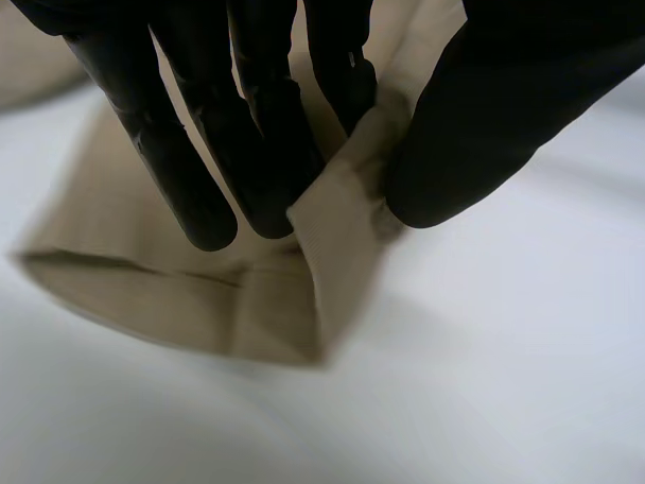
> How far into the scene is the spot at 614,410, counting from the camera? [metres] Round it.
The camera is 0.22 metres from the spot at 614,410.
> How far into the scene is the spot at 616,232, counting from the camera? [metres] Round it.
The camera is 0.25 metres from the spot at 616,232.
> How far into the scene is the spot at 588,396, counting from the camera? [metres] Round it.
The camera is 0.22 metres from the spot at 588,396.
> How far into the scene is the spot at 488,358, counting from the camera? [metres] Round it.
The camera is 0.23 metres from the spot at 488,358.
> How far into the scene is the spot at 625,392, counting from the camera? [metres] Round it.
The camera is 0.22 metres from the spot at 625,392.
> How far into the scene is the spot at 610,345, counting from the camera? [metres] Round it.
The camera is 0.23 metres from the spot at 610,345.
